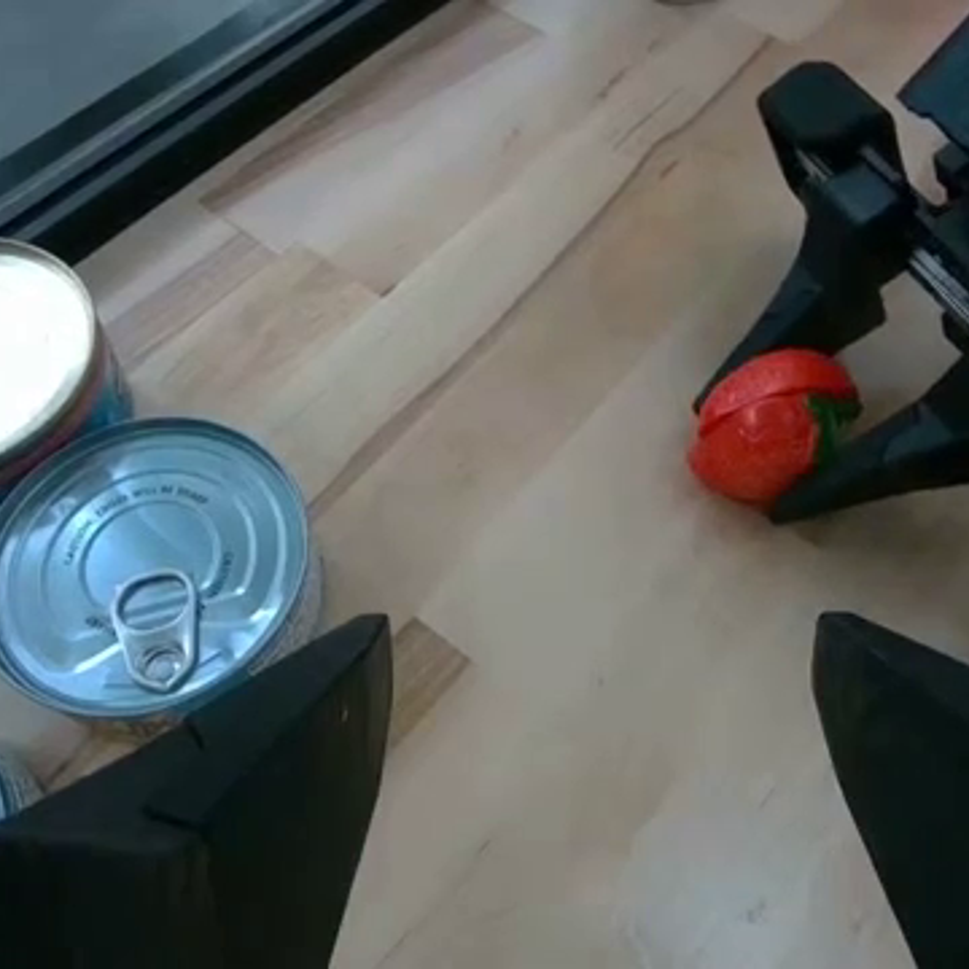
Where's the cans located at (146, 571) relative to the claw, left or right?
left
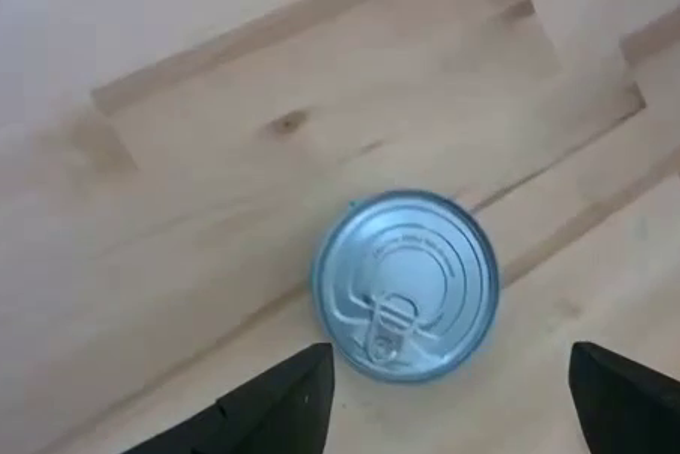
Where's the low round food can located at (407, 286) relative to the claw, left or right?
left
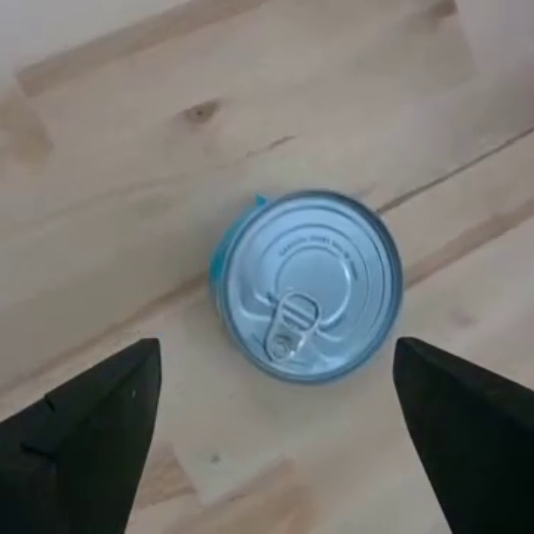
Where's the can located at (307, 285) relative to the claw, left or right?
right
